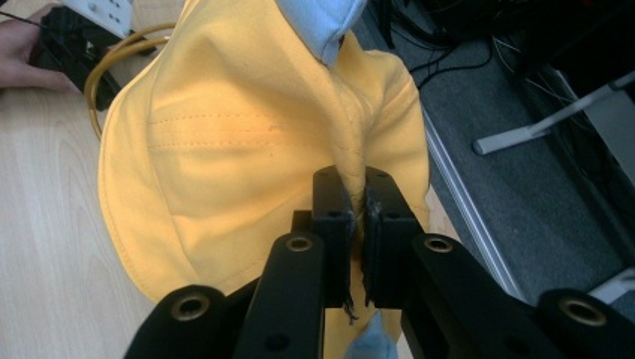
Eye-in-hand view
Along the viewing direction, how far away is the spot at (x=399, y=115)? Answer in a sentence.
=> I'd say 0.15 metres.
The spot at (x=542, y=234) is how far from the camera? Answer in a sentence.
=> The depth is 1.38 metres.
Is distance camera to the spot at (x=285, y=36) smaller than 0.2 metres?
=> yes
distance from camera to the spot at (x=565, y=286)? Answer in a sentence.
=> The depth is 1.32 metres.
